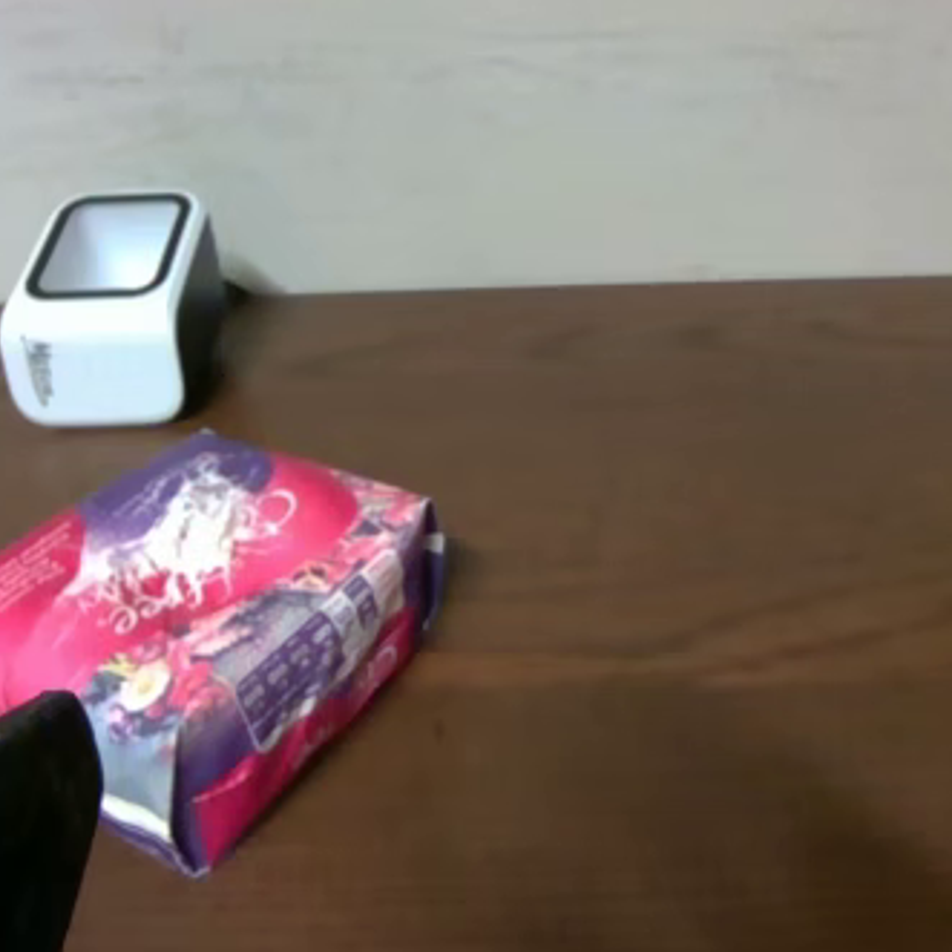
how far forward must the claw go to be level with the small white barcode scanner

35.4 centimeters.

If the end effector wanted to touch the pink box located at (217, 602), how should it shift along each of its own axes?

10.1 centimeters to the left, 9.2 centimeters down, 16.1 centimeters forward.

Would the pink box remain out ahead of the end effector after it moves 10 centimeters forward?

Yes.

